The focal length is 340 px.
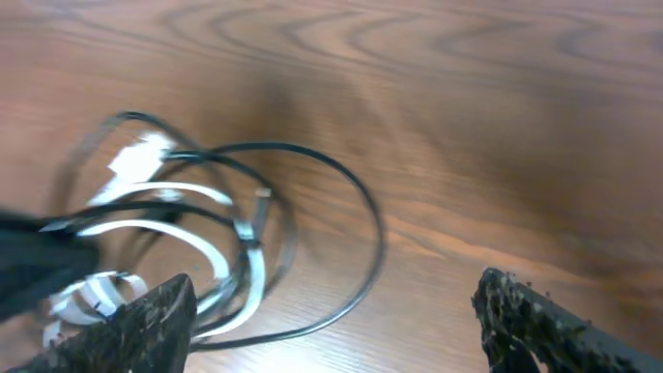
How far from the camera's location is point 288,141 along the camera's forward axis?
39.8cm

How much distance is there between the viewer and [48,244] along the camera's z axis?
0.489 ft

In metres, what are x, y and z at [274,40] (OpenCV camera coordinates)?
(-0.072, -0.192, 0.446)

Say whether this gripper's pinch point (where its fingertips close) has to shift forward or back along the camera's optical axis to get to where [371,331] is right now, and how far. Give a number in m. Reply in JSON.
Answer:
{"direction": "forward", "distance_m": 0.226}

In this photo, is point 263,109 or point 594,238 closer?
point 594,238

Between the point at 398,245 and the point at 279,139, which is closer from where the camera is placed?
the point at 398,245

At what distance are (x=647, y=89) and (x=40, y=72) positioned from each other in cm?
79.5

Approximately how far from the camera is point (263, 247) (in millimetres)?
366

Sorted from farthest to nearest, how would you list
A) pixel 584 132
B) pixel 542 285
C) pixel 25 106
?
pixel 25 106 > pixel 584 132 > pixel 542 285

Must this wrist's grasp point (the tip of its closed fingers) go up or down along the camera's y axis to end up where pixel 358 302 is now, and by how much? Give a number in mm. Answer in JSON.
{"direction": "down", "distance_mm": 80}

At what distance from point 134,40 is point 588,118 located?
59.7 centimetres

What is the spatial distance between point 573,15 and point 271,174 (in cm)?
38.4

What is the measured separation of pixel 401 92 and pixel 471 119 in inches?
3.28

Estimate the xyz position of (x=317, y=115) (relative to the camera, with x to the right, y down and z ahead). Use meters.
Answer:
(-0.013, -0.082, 0.400)

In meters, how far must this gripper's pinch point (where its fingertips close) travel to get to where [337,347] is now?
0.258

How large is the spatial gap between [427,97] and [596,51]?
0.182m

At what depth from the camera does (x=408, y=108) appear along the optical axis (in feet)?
1.246

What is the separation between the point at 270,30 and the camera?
45.2cm

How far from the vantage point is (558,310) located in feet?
0.225

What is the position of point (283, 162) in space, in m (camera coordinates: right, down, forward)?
(-0.052, -0.026, 0.390)

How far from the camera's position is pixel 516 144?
0.344m

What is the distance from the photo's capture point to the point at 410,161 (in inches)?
14.22

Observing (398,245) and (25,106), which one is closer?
(398,245)

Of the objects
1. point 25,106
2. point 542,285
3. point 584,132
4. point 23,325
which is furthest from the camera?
point 25,106

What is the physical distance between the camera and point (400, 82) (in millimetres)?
391

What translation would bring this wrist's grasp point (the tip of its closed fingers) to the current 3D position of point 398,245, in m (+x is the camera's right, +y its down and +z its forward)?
(0.071, 0.026, 0.244)

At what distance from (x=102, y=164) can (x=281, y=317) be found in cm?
31.7
